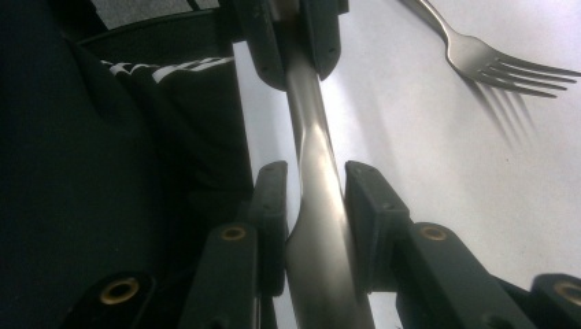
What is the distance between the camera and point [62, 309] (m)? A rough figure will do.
~0.16 m.

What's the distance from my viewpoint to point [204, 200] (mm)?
~215 mm.

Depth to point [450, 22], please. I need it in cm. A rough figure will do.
~18 cm.

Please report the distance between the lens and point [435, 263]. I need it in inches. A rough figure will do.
~2 in.

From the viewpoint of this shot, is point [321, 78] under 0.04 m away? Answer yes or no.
No.

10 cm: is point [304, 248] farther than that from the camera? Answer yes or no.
No.

